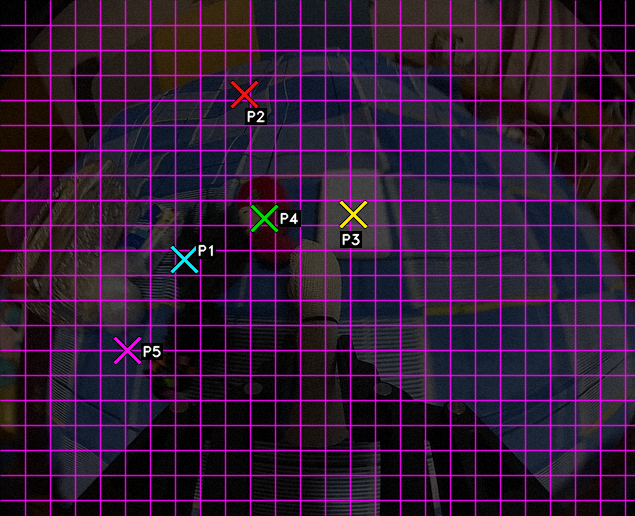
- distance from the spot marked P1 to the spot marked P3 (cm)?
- They're about 14.8 cm apart.
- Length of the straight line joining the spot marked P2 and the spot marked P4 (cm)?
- Around 47.3 cm, point to point.
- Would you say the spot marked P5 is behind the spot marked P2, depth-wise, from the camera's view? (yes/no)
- no
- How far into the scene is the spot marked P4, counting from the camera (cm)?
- The depth is 18.6 cm.
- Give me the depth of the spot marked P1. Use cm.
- Close to 18.6 cm.
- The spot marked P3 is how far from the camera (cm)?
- Depth: 19.9 cm.
